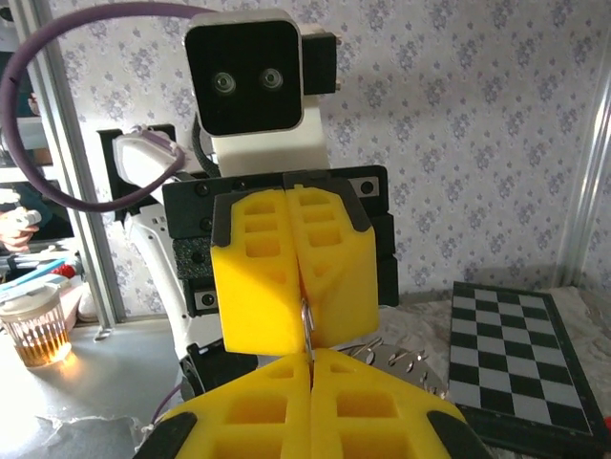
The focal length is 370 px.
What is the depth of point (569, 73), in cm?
71.6
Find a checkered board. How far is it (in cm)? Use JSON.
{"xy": [518, 382], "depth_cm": 51.4}
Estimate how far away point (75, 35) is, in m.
0.600
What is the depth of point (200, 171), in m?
0.359
